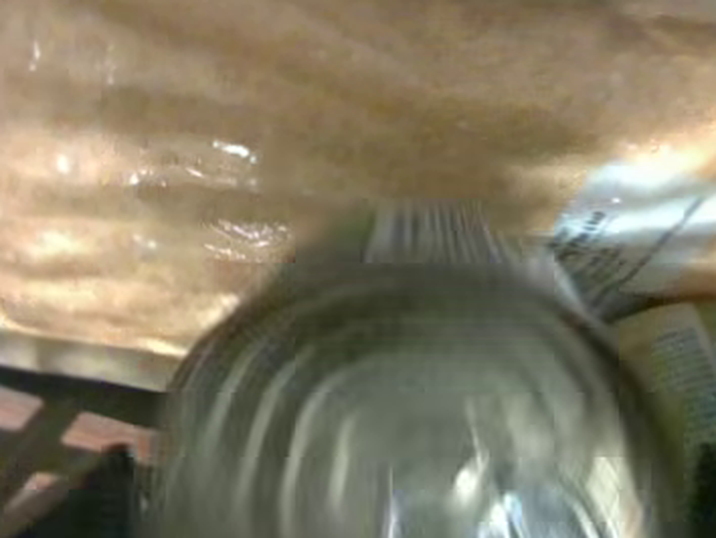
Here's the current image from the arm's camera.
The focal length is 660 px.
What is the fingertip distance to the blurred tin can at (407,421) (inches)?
1.0
